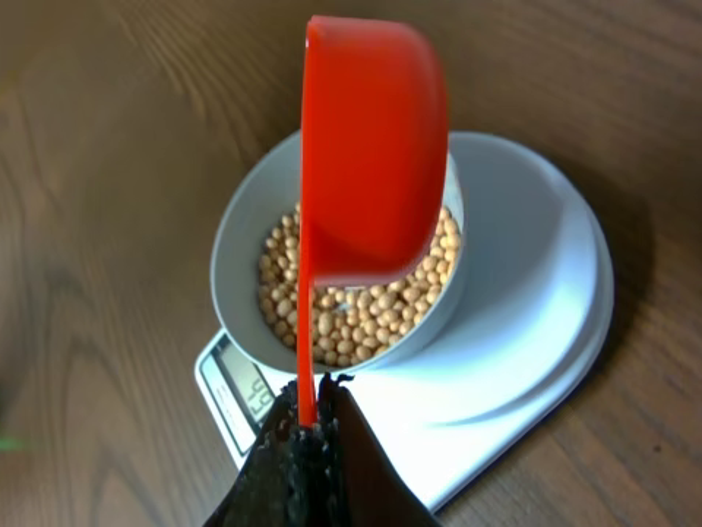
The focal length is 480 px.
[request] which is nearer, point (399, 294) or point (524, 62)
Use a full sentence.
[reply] Of point (399, 294) and point (524, 62), the shallower in depth is point (399, 294).
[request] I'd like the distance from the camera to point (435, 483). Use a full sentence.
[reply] Point (435, 483) is at a depth of 20.4 cm.
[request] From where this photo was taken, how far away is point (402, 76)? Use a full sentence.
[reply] The camera depth at point (402, 76) is 9.2 cm.
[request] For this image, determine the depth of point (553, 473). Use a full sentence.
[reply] From the look of it, point (553, 473) is 20.6 cm from the camera.
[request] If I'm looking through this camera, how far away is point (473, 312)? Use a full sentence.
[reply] The distance from the camera to point (473, 312) comes out to 20.5 cm.
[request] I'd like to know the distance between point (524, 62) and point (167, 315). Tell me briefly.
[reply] Straight-line distance, point (524, 62) to point (167, 315): 29.1 cm.
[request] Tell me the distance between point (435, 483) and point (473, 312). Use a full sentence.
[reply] As the crow flies, point (435, 483) to point (473, 312) is 7.4 cm.
